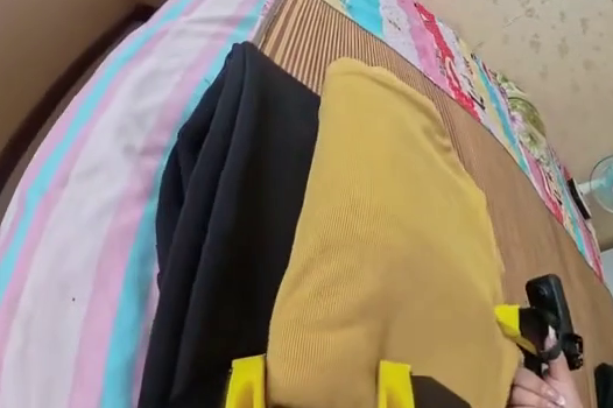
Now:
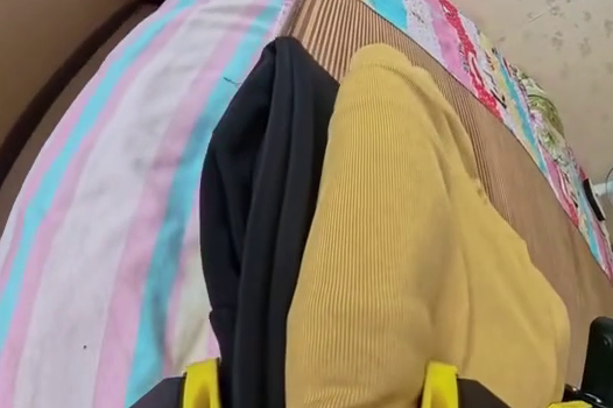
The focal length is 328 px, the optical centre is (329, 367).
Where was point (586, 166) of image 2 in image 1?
[570, 165]
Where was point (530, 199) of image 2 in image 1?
[510, 194]
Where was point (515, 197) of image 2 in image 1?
[494, 190]
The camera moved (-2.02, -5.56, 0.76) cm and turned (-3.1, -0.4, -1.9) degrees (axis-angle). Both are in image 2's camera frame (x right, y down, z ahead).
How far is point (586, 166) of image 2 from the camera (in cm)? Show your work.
Match in image 1: (570, 165)
Lens distortion: too large to triangulate
Depth by eye: about 155.2 cm
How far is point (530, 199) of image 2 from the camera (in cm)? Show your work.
Match in image 1: (510, 194)
Lens distortion: too large to triangulate
Depth by eye: about 75.6 cm
